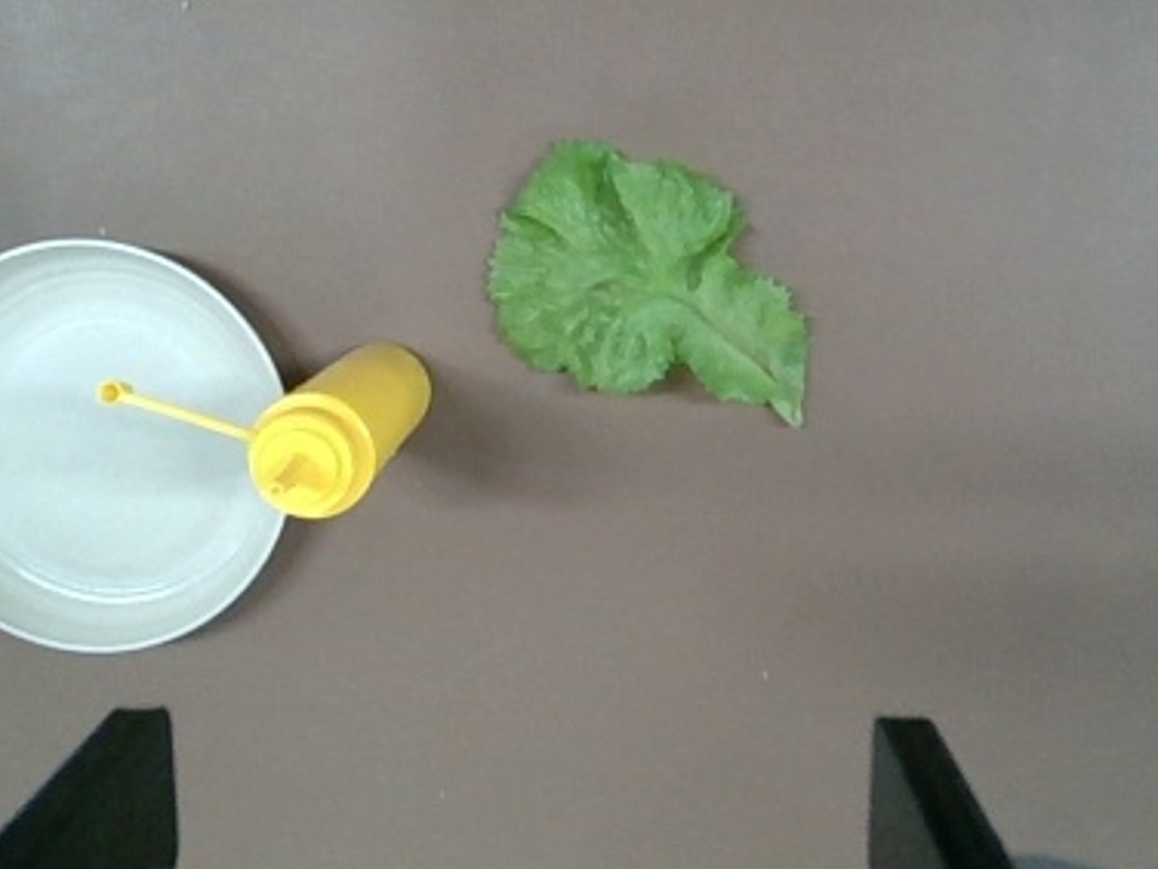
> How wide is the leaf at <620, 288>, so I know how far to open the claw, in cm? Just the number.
14.1
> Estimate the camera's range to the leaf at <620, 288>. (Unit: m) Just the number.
0.557
